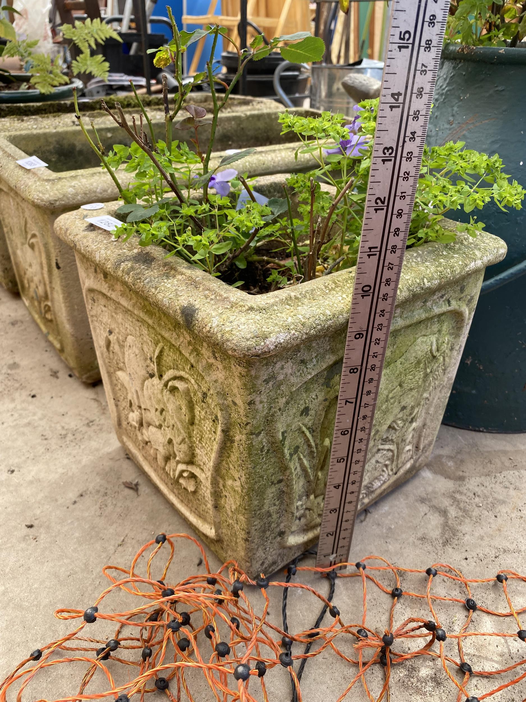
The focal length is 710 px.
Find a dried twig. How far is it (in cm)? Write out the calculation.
Pixel: (149, 153)
Edges: (101, 100), (202, 229)
Size in pixels = √((202 − 101)² + (229 − 100)²) = 164 px
True size ≈ 12.1 cm
Depth = focal length × true size / size in pixels = 710 × 12.1 / 164 = 52.4 cm
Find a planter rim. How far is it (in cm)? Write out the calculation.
Pixel: (261, 311)
Edges: (55, 230), (500, 258)
Size in pixels = √((500 − 55)² + (258 − 230)²) = 446 px
True size ≈ 31.5 cm
Depth = focal length × true size / size in pixels = 710 × 31.5 / 446 = 50.1 cm
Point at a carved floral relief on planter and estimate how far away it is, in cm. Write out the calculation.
Pixel: (160, 407)
Edges: (92, 289), (216, 535)
Size in pixels = √((216 − 92)² + (535 − 289)²) = 275 px
True size ≈ 22.9 cm
Depth = focal length × true size / size in pixels = 710 × 22.9 / 275 = 59.1 cm
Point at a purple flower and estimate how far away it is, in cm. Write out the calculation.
Pixel: (349, 145)
Edges: (325, 153), (366, 139)
Size in pixels = √((366 − 325)² + (153 − 139)²) = 43 px
True size ≈ 3.5 cm
Depth = focal length × true size / size in pixels = 710 × 3.5 / 43 = 57.8 cm
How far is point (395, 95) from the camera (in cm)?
43.2
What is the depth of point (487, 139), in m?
0.666
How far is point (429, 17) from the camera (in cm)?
42.4
